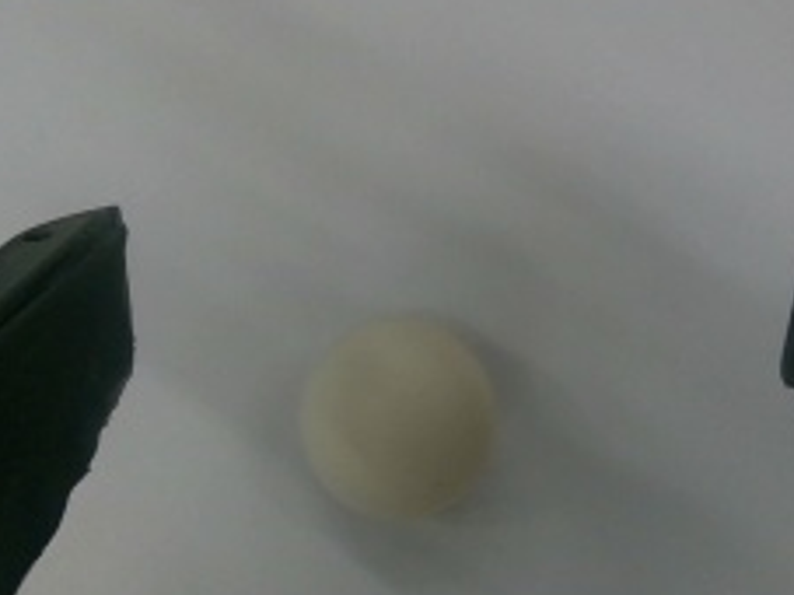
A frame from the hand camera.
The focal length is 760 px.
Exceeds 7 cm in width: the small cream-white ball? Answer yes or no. No
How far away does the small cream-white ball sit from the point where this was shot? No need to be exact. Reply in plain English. 17 cm or so.
